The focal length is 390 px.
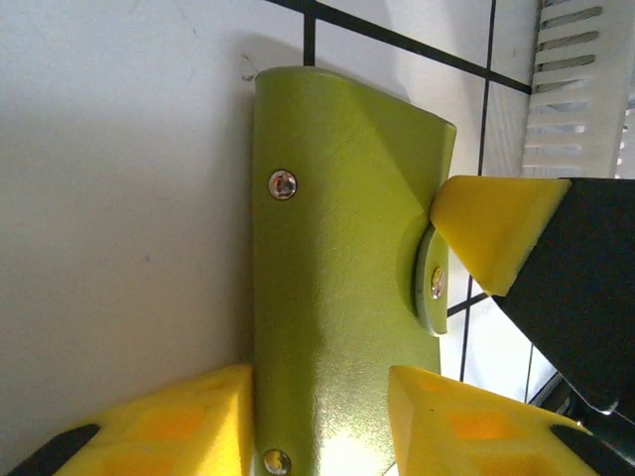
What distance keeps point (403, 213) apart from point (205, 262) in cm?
5.5

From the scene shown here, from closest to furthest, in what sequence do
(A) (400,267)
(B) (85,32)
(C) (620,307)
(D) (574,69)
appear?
(B) (85,32)
(C) (620,307)
(A) (400,267)
(D) (574,69)

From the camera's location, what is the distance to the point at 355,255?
94mm

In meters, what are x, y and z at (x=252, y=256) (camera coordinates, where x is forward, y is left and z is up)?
(0.095, 0.015, -0.004)

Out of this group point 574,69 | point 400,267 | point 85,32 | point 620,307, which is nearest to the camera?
point 85,32

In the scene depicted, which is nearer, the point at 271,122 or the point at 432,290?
the point at 271,122

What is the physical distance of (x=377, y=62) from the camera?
0.116m

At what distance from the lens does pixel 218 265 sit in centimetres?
8.9

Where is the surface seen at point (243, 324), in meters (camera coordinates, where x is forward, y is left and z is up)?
(0.096, 0.018, -0.021)

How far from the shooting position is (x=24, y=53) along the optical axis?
0.199 ft

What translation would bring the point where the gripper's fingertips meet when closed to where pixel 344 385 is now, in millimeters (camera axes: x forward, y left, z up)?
(3, -6, -2)

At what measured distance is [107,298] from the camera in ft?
0.243

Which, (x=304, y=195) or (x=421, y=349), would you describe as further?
(x=421, y=349)

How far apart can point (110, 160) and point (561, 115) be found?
19.6 cm

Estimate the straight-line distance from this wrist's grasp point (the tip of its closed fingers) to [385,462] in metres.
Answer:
0.045

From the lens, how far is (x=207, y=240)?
0.284ft

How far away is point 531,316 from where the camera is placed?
0.098m

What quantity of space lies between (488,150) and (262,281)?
0.135 metres

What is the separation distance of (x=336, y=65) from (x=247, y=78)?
30mm

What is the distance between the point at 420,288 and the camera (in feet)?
0.384

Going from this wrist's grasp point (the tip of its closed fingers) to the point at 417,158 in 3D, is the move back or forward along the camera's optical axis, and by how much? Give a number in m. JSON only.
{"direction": "forward", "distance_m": 0.018}

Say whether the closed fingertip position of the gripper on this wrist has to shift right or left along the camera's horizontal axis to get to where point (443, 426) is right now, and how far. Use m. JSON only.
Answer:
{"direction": "right", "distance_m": 0.019}

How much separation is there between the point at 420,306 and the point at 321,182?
0.059m

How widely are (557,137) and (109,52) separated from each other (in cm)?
19.4

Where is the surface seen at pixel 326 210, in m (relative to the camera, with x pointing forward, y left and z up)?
(0.084, -0.002, 0.006)

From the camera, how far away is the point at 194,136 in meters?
0.081
